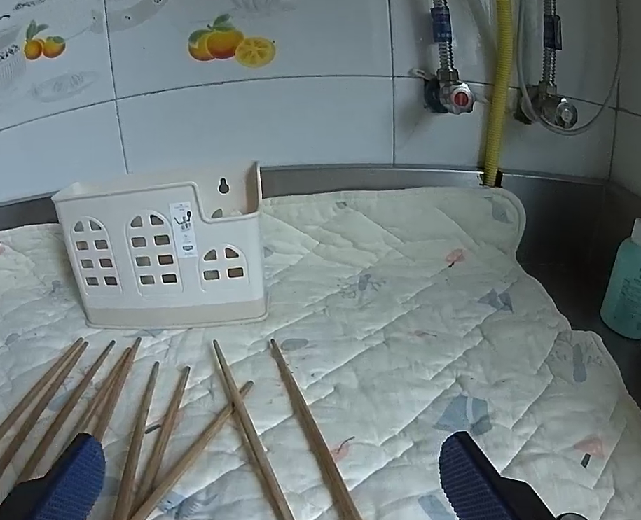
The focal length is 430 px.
which one is more distant the spot at pixel (132, 286) or the spot at pixel (588, 404) Answer: the spot at pixel (132, 286)
When you look at this photo, can you tell me which of the two, the spot at pixel (212, 80) or the spot at pixel (463, 418), is positioned farther away from the camera that took it? Answer: the spot at pixel (212, 80)
Compare the depth of the spot at pixel (244, 264) and the spot at pixel (361, 243); which is closer to the camera? Answer: the spot at pixel (244, 264)
Give an estimate of the distance between the spot at pixel (463, 418) and the spot at pixel (132, 286). I need it in mm. Answer: 311mm
From where this photo was taken, how far away is the spot at pixel (86, 298)? I need it in mm. Answer: 388mm
How far would I have to move to get from the spot at pixel (212, 80) to the spot at pixel (361, 243) in a straight line? I need it in mm. Answer: 261mm
